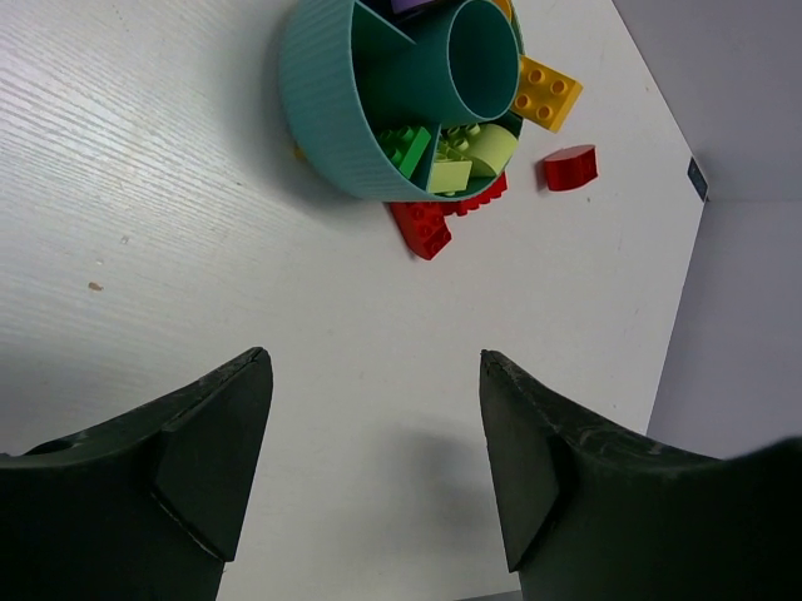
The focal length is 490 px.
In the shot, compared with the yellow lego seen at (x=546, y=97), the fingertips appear lower.
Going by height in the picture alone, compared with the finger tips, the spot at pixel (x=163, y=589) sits lower.
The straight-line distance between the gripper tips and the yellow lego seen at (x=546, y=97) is 23.3 centimeters.
